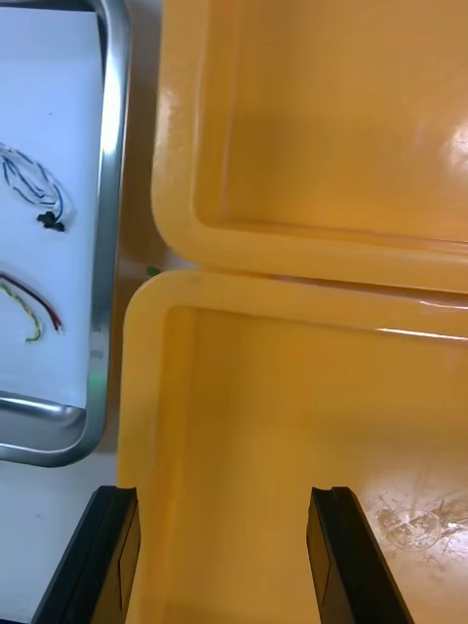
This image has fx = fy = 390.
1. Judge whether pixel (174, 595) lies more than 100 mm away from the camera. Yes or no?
yes
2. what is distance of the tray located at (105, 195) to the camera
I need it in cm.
18.3 cm
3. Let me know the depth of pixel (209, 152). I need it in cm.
15.9 cm
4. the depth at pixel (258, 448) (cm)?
23.7 cm
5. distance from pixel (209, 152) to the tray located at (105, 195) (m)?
0.057 m
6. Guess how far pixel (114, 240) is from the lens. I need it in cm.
18.7 cm
